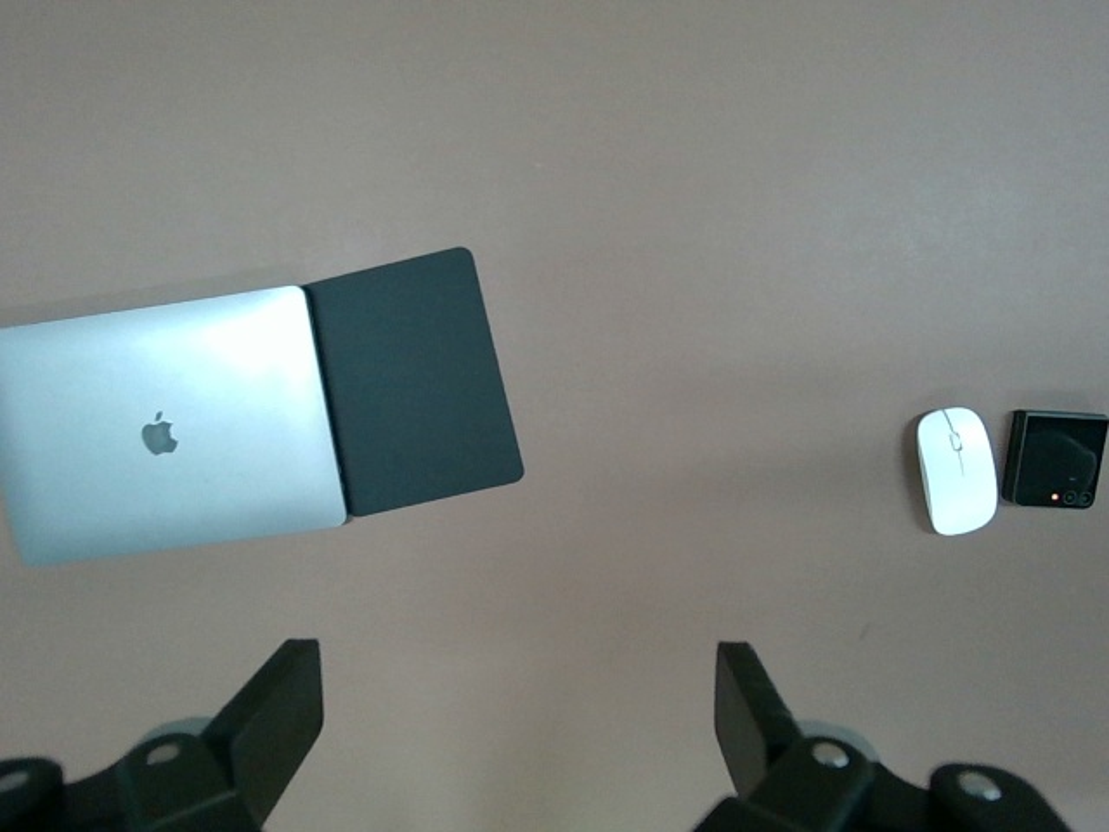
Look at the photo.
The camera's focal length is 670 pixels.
### Is the white mouse positioned on the right or on the left of the silver laptop, as seen in the image?
Right.

### Is a gripper opening of 3 centimetres too small to fit around the white mouse? Return a boolean.
True

